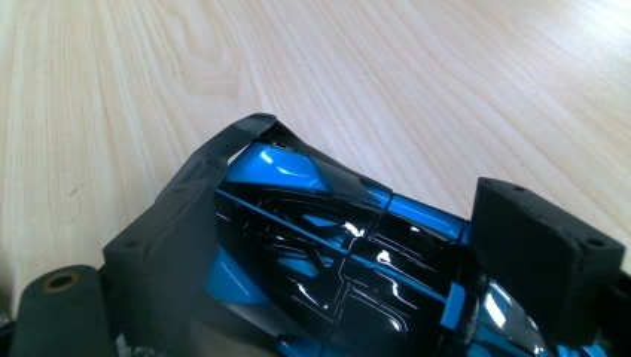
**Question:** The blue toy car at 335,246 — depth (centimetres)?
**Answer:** 9.2 cm

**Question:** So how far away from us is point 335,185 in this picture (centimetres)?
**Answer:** 10.7 cm

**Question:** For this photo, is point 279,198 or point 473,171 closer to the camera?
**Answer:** point 279,198

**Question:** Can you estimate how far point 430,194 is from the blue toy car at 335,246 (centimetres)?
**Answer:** 6.3 cm

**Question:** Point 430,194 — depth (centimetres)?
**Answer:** 13.6 cm

